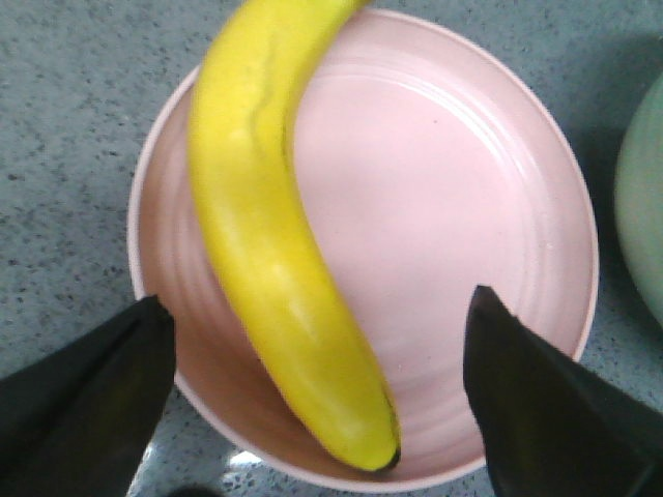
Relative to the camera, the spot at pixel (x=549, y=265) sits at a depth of 0.24 metres.
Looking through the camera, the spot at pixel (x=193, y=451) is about 0.19 metres away.
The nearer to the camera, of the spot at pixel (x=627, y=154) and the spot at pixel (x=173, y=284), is the spot at pixel (x=173, y=284).
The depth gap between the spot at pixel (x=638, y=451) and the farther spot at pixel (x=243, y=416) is 0.12 metres.
